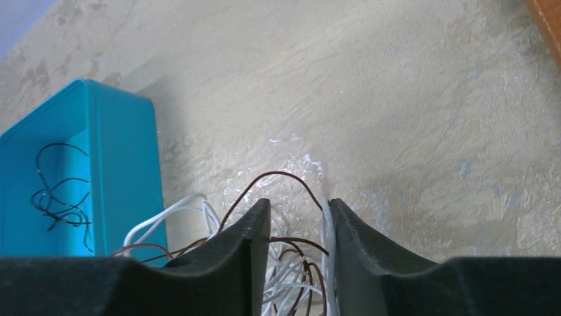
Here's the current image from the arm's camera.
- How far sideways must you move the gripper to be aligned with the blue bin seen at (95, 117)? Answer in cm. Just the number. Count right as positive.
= -16.6
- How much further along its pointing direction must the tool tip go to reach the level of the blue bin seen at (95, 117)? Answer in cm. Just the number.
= 10.6
